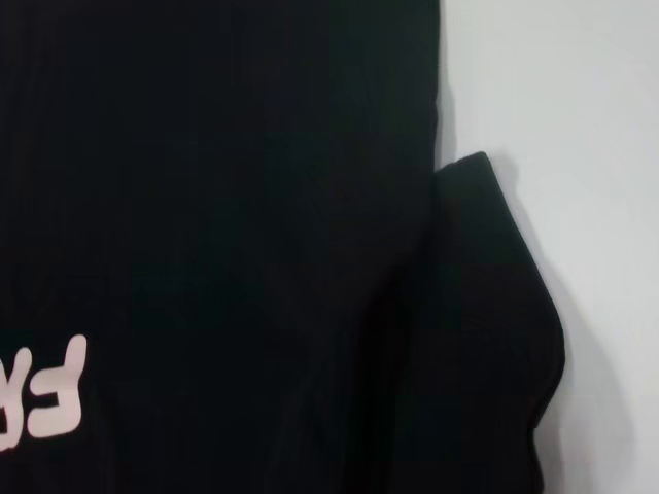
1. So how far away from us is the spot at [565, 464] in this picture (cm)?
20.2 cm
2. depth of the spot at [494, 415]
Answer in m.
0.215 m
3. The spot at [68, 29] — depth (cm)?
41.4 cm
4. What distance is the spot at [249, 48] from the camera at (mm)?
334 mm
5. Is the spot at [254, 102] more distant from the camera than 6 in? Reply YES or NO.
YES
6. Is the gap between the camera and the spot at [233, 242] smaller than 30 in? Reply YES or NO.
YES
